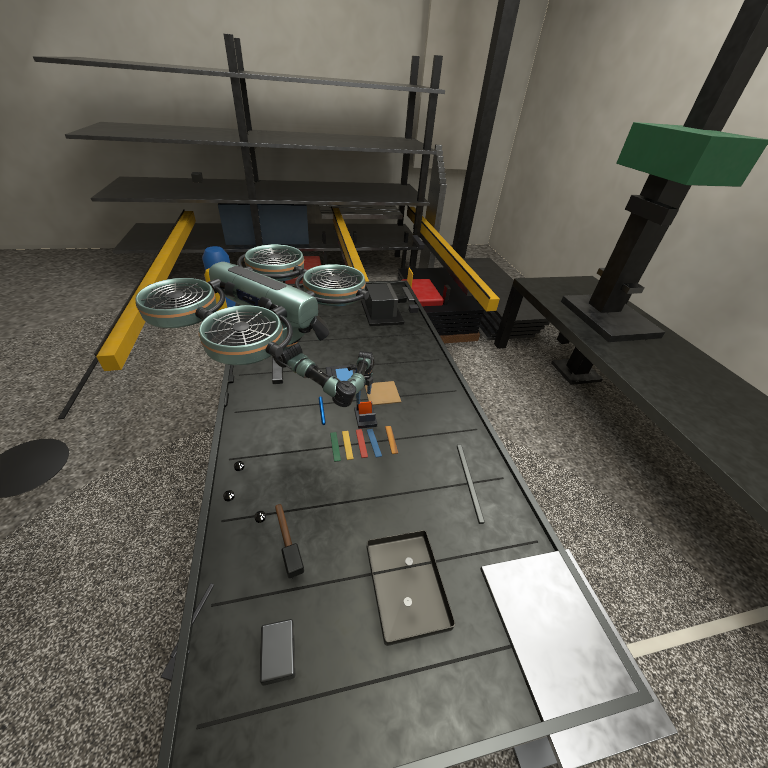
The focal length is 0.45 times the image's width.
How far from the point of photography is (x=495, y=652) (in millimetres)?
1206

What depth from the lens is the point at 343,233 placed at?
14.043 feet

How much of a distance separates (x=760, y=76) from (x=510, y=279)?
254.7cm

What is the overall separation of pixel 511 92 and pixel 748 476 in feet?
18.471

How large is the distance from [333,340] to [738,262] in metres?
3.219

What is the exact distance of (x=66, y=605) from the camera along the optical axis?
1947 millimetres

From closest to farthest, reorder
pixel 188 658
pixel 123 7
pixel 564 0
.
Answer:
pixel 188 658 → pixel 123 7 → pixel 564 0

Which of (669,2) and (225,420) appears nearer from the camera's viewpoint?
(225,420)

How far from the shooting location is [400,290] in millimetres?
3140

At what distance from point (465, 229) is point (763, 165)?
9.499 feet

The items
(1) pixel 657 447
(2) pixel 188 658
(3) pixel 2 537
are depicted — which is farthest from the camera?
(1) pixel 657 447

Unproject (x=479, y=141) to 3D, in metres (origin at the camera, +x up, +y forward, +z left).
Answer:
(2.854, 4.355, -1.124)

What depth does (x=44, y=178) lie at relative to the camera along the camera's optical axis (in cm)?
472.2

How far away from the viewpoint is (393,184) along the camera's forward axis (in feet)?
17.039

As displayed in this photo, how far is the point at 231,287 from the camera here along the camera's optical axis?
1.376 metres

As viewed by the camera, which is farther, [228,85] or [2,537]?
[228,85]

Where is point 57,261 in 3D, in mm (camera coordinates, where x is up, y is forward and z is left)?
(1639, 4951, 4369)

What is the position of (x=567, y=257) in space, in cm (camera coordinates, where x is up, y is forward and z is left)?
(161.4, 472.1, -234.1)

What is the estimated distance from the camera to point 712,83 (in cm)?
233.3

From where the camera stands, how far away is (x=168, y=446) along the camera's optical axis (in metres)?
2.771

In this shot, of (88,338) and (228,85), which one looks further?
(228,85)

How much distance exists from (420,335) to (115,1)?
196.47 inches

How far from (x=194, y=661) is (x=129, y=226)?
19.645 feet
